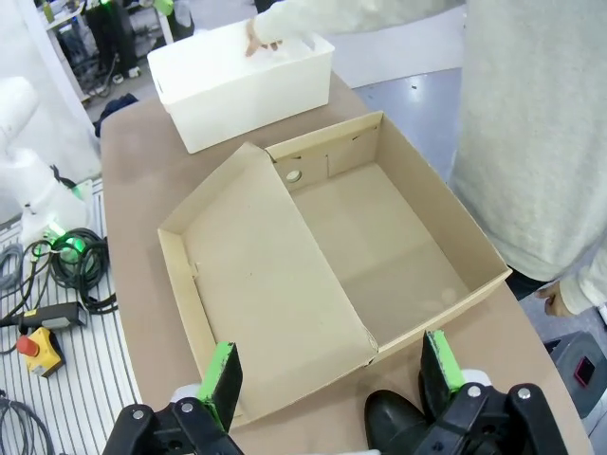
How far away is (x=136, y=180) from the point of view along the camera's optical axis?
64.8 cm

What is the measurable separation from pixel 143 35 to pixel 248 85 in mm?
2975

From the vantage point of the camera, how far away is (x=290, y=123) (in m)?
0.706

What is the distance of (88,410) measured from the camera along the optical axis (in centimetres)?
52.3

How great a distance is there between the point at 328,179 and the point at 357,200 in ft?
0.223

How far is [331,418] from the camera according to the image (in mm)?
418

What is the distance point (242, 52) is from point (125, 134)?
34.8 cm

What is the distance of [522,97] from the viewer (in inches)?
14.84

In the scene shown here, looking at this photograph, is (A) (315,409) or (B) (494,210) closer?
(A) (315,409)

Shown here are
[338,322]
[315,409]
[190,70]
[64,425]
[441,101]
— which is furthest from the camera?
[441,101]

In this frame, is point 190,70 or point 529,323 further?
point 190,70

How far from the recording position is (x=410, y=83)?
228.1 centimetres

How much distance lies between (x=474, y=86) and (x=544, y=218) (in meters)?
0.242

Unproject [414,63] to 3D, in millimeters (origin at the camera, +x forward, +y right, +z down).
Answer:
(2351, 877, -1355)

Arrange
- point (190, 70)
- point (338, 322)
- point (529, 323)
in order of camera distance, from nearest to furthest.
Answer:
point (338, 322) < point (529, 323) < point (190, 70)

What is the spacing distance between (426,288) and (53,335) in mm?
754

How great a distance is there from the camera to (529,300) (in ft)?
4.428

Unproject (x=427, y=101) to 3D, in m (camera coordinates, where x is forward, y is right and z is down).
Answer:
(2.168, 0.870, -0.940)

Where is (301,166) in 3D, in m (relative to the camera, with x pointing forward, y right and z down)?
(0.561, -0.003, -0.116)

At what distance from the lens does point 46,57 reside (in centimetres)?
119.8

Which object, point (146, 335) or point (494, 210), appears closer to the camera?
point (146, 335)

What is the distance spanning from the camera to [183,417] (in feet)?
0.296

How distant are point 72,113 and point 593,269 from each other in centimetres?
214.6
